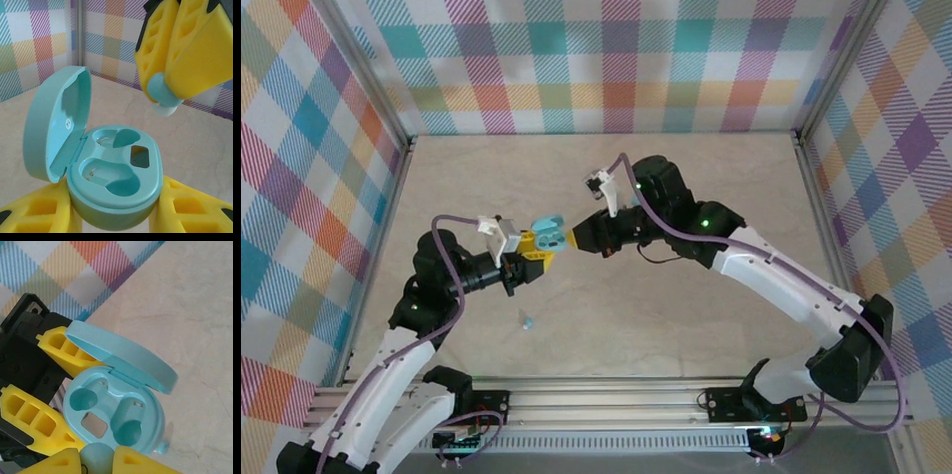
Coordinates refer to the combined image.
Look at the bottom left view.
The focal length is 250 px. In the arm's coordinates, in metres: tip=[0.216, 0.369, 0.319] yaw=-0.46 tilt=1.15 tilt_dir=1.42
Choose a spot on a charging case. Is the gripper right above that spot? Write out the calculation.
Charging case: at (112, 412)
Going straight down, the gripper lands at: (96, 462)
Gap right in the picture ≈ -0.004 m
Gap up in the picture ≈ 0.028 m
Picture right, in the arm's axes = (cos(yaw), sin(yaw)) = (cos(-0.46), sin(-0.46)) = (0.896, -0.444)
Picture up, in the arm's axes = (-sin(yaw), cos(yaw)) = (0.444, 0.896)
Move = gap right * picture right + gap up * picture up = -0.004 * (0.896, -0.444) + 0.028 * (0.444, 0.896) = (0.009, 0.027) m
Target = tip + move = (0.216, 0.369) + (0.009, 0.027) = (0.225, 0.396) m
Distance to move = sqrt(0.009^2 + 0.027^2) = 0.028 m
Lined up (within 0.02 m)? 0.028 >= 0.02, so no
